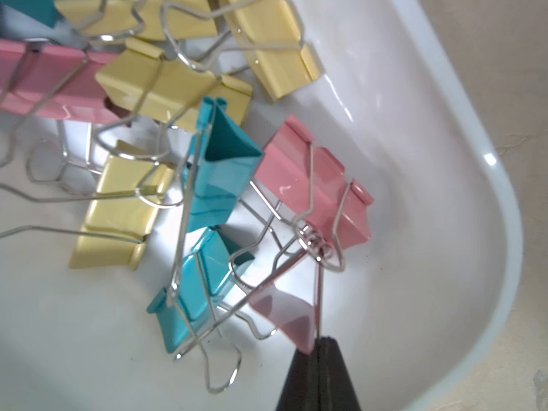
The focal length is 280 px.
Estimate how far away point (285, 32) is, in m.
0.12
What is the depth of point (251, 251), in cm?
14.7
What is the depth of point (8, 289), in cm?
10.1
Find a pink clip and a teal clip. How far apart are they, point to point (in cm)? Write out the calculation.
Pink clip: pixel (284, 170), depth ≈ 11.4 cm
Teal clip: pixel (213, 248), depth ≈ 13.5 cm
Offset across the image ≈ 4.9 cm
Depth offset = 13.5 - 11.4 = 2.1 cm
Total distance = √(offset across the image² + depth offset²) = √(4.9² + 2.1²) = 5.3 cm
